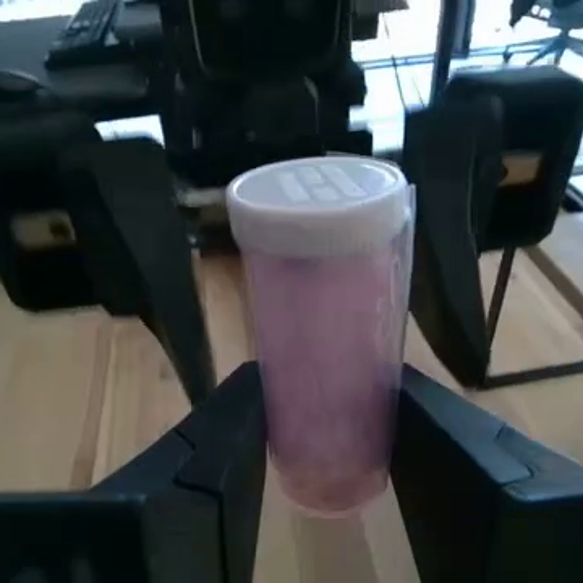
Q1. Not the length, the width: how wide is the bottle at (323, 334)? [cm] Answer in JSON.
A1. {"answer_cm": 2.5}

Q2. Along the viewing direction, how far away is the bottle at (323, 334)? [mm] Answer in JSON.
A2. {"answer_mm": 80}

